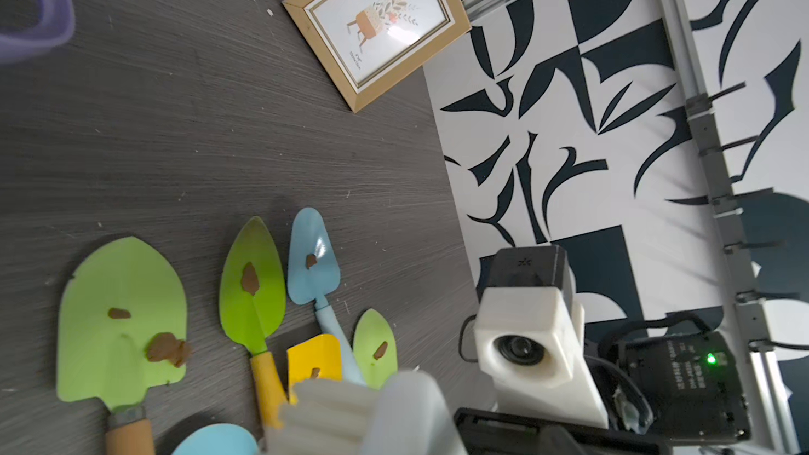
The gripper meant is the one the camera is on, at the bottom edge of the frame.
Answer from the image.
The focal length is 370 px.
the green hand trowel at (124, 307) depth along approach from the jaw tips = 0.135 metres
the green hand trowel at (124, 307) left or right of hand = Left
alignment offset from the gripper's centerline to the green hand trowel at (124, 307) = 0.200 metres left; 0.055 metres down
